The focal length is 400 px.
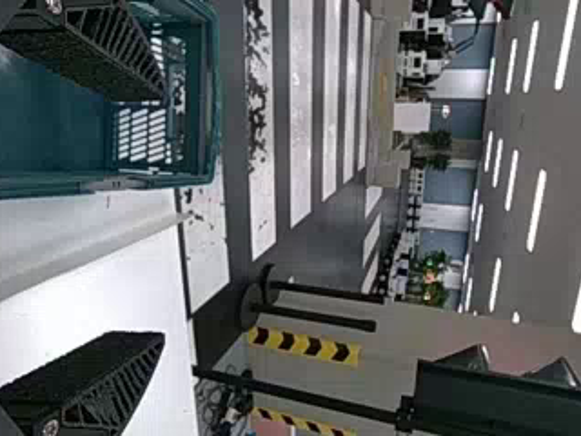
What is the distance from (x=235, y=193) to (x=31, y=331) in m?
1.996

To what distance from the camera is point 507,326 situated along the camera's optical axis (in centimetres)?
276.6

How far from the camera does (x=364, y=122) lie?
5939 mm

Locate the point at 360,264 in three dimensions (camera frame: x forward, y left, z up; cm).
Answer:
(702.4, -126.5, -83.2)

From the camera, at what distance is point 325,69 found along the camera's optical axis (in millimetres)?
3895

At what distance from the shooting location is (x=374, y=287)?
9.004 meters

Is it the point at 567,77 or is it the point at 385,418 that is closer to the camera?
the point at 385,418

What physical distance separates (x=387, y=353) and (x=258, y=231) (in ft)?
3.949

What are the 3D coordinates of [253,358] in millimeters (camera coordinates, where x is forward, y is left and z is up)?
(2875, 264, -1021)

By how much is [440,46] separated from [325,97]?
20.114 ft

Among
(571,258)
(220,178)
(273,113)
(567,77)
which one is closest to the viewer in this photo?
(220,178)

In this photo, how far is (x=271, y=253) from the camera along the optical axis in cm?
309.8

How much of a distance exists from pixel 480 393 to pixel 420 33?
26.937 ft

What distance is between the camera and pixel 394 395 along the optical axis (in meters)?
2.531

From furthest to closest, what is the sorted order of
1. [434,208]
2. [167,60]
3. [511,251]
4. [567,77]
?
[434,208] → [511,251] → [567,77] → [167,60]

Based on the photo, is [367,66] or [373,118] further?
[373,118]

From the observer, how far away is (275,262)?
10.406 feet

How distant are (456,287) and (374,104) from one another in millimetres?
9654

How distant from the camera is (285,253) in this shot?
3.387 meters

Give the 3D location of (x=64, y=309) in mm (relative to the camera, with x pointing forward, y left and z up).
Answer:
(499, 277, -113)

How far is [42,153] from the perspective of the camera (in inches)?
17.79

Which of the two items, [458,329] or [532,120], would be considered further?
[532,120]

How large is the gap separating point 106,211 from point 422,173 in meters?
15.426
